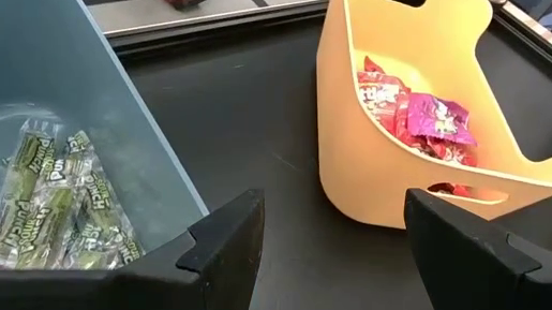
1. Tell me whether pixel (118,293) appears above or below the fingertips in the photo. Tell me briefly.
Pixel (118,293) appears below the fingertips in the photo.
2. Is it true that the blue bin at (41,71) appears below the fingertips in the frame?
No.
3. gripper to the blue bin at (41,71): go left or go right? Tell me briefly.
Going by the photo, left.
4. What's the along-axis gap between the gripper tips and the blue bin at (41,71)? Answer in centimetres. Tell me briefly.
Estimated 14.8 centimetres.
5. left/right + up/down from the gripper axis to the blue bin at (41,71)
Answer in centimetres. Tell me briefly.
It's 19.5 centimetres to the left and 2.2 centimetres up.
